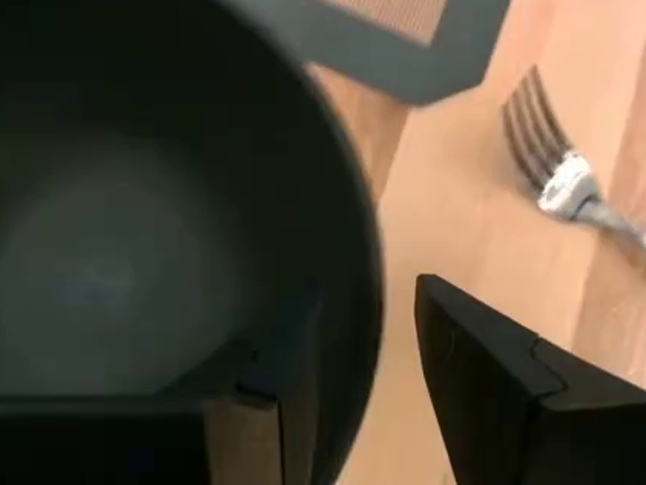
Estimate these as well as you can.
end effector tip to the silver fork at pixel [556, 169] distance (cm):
12.3
